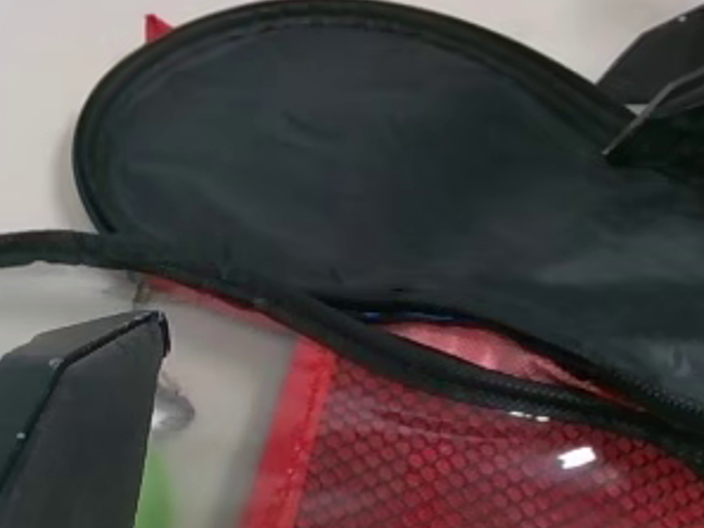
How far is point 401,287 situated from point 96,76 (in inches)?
7.57

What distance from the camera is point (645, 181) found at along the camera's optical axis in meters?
0.303

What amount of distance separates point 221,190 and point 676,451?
0.543 ft

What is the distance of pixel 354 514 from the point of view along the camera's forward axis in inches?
8.18

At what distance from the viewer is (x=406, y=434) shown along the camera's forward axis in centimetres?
22.4

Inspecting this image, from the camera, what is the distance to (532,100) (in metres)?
0.345

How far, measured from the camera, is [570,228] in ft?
0.933

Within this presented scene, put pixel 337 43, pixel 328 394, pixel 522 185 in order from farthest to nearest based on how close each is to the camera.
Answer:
pixel 337 43 > pixel 522 185 > pixel 328 394

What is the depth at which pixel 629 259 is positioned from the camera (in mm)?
271

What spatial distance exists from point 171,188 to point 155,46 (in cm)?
9.7

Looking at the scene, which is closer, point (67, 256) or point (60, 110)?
point (67, 256)

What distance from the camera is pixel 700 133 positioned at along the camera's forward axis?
29.6 cm

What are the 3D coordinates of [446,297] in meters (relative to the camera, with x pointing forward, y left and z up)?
(0.254, -0.026, -0.010)

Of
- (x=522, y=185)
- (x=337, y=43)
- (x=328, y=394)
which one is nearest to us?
(x=328, y=394)

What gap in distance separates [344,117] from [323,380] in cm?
13.7

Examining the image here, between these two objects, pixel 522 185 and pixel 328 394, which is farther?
pixel 522 185

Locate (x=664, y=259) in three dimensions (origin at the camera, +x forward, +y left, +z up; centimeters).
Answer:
(27.0, -9.2, 0.1)

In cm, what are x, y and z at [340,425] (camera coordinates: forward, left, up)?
(22.6, 0.3, -4.0)

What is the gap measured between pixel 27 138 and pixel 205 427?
165mm

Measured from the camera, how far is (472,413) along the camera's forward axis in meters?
0.229

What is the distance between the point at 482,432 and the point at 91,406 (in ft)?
0.514

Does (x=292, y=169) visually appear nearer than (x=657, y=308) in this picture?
No

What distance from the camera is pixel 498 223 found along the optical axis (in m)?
0.289
